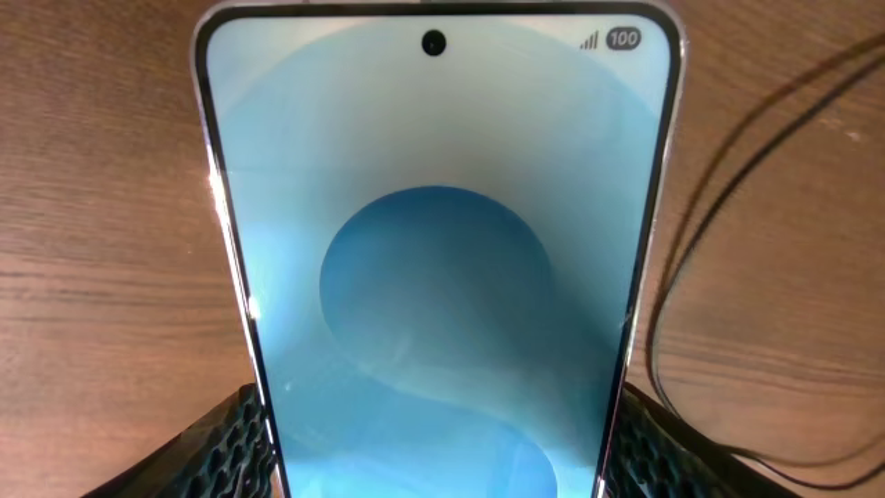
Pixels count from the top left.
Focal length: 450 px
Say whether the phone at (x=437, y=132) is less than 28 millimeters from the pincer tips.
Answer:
No.
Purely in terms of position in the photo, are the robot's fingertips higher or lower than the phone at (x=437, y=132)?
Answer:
Lower.
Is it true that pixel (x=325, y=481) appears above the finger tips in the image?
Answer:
No.
